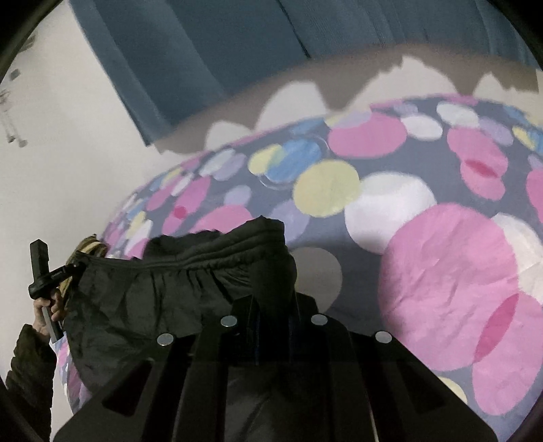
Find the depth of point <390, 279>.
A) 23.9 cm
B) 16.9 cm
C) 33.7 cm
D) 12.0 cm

B

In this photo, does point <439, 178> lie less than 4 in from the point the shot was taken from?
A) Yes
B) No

B

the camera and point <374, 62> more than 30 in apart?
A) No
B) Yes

A

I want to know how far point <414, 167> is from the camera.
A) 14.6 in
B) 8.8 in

B

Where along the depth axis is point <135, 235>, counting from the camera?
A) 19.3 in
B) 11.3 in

A

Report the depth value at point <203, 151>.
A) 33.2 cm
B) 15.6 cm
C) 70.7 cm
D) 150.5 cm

C

